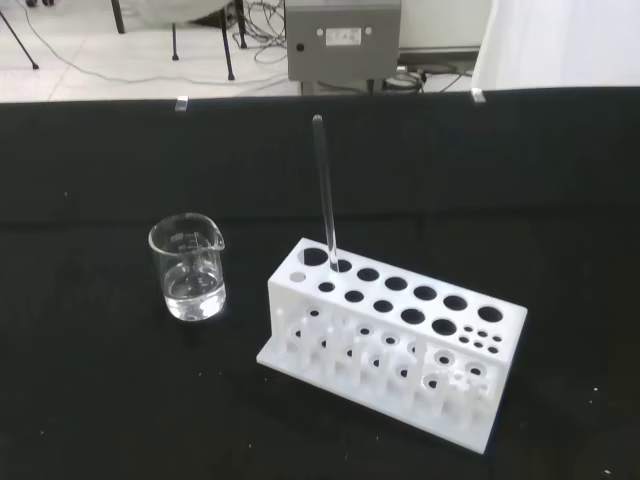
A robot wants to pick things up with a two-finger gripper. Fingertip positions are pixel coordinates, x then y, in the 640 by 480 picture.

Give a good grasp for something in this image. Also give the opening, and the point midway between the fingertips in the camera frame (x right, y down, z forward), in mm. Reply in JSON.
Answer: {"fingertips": [[143, 260], [231, 244]], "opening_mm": 90, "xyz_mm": [-139, 12, 631]}

